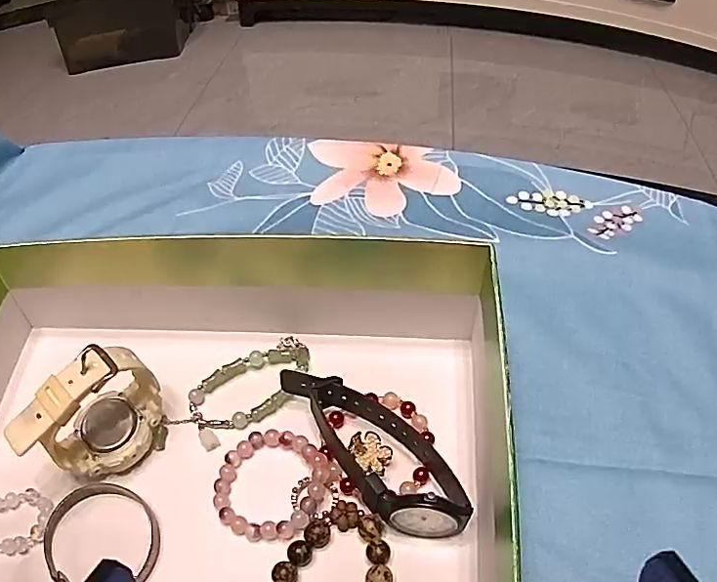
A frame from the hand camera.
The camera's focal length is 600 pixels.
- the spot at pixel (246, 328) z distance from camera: 32.7 cm
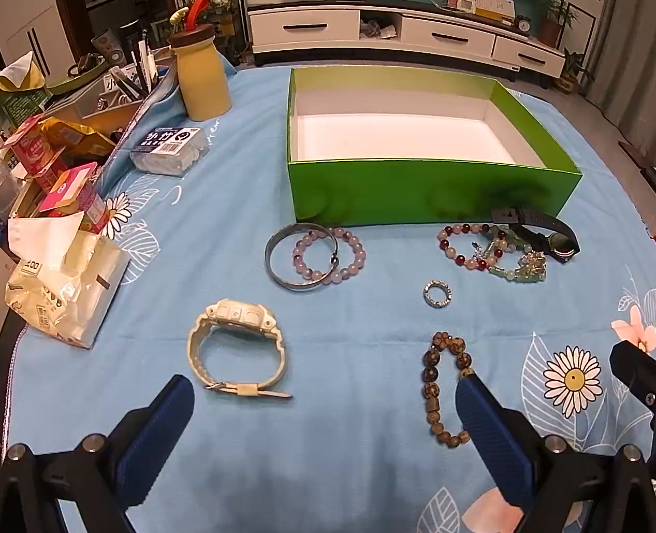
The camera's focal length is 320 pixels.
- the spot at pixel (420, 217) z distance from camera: 27.0 cm
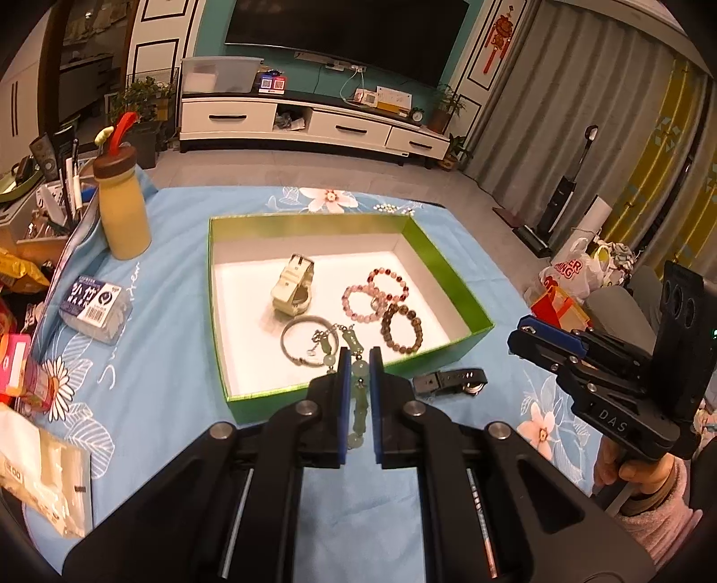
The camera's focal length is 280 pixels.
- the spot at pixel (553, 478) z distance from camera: 4.2 cm
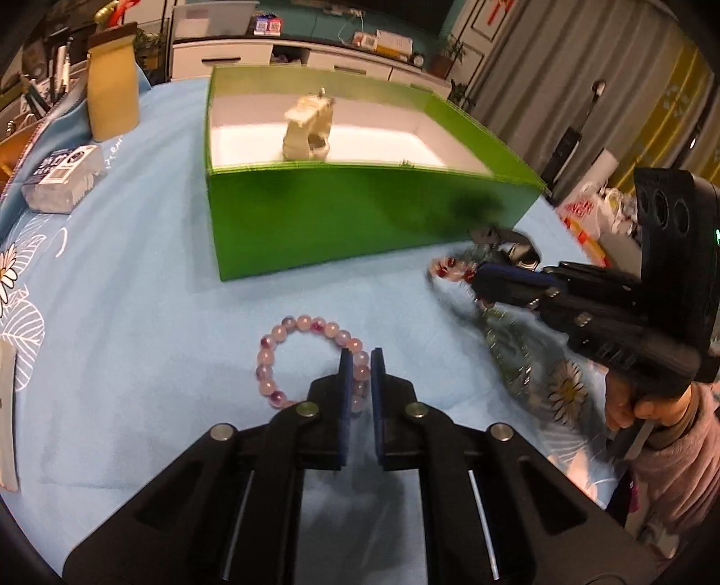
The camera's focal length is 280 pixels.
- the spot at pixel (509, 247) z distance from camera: 25.0 cm
